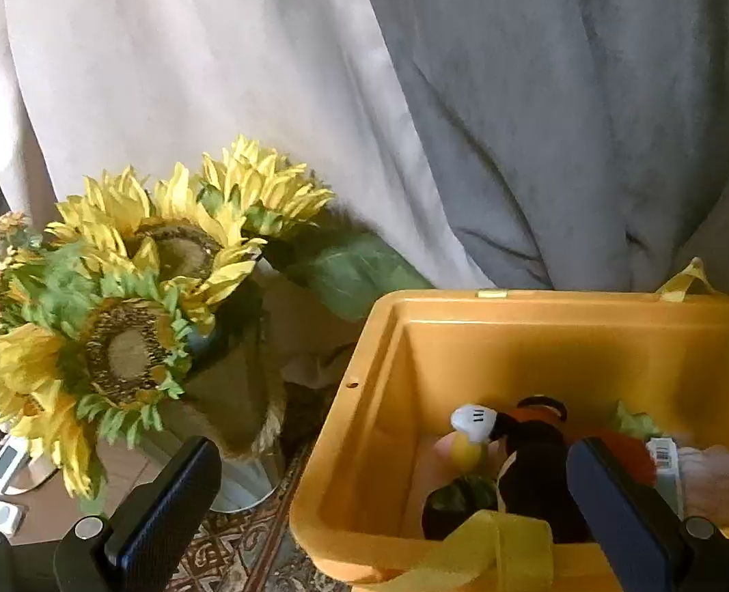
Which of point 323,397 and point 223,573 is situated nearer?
point 223,573

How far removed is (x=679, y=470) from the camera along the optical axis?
0.203 meters

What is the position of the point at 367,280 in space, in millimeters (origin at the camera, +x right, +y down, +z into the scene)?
(2, -11, 289)

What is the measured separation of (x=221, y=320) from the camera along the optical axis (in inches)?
9.48

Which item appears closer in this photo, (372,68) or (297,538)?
(297,538)

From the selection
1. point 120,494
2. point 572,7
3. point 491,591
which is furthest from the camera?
point 120,494

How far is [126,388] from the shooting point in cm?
15.4

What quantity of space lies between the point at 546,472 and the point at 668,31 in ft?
0.922

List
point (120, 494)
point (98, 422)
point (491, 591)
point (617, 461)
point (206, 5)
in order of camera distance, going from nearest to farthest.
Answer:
point (617, 461) < point (491, 591) < point (98, 422) < point (206, 5) < point (120, 494)

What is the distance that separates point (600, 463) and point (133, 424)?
167 millimetres

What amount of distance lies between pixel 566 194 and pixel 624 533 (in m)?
0.235

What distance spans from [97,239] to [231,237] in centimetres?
7.3

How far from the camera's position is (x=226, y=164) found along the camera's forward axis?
0.234 m

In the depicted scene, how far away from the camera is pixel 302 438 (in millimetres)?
373

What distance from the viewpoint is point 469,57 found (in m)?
0.229

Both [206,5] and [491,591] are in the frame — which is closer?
[491,591]

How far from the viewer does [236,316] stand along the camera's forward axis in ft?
0.824

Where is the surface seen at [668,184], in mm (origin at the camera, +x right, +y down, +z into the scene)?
(213, -84, 234)

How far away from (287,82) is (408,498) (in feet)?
1.033

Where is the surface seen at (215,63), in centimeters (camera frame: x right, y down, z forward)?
(-11.8, -18.1, 27.6)

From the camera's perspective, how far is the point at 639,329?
0.242 meters

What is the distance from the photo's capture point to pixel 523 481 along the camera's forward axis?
0.190 metres

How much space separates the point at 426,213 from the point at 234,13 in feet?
0.750
